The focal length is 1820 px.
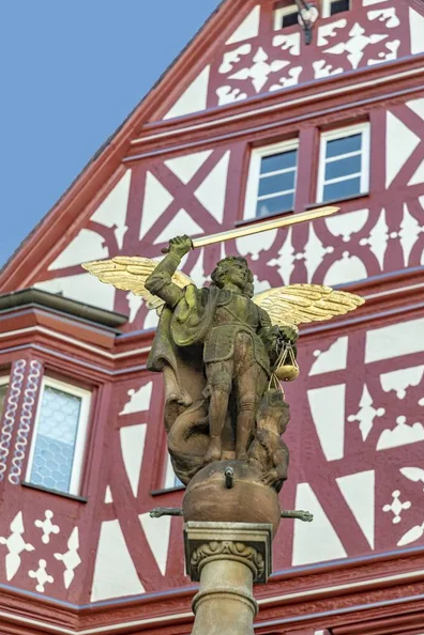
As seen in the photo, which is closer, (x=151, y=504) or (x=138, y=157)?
(x=151, y=504)

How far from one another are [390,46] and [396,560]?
6.30m

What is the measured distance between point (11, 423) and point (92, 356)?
1.22 metres

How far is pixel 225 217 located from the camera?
17500 millimetres

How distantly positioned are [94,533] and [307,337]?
2.53m

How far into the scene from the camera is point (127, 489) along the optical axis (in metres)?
15.7

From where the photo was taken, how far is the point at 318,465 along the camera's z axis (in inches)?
591

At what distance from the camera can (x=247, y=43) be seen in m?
19.4

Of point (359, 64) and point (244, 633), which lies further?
point (359, 64)

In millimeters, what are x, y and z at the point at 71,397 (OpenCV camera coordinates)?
(-1274, 722, 16516)

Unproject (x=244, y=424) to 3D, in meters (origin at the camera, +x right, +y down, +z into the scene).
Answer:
(0.18, 0.58, 9.81)

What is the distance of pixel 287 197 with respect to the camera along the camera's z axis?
17.5 metres

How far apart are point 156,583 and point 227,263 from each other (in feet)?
15.9

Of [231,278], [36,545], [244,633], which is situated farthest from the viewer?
[36,545]

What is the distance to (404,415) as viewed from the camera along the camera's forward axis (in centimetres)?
1496

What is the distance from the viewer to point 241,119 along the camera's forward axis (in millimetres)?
18359

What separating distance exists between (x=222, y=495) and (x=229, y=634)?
0.74 metres

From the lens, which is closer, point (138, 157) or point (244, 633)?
point (244, 633)

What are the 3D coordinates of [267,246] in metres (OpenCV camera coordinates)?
(0.51, -0.66, 16.87)

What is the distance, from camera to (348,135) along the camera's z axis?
58.5ft

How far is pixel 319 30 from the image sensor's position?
19.0 metres

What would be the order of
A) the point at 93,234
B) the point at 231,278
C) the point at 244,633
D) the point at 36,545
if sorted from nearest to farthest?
the point at 244,633 → the point at 231,278 → the point at 36,545 → the point at 93,234

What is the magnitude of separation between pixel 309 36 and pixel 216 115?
137 centimetres
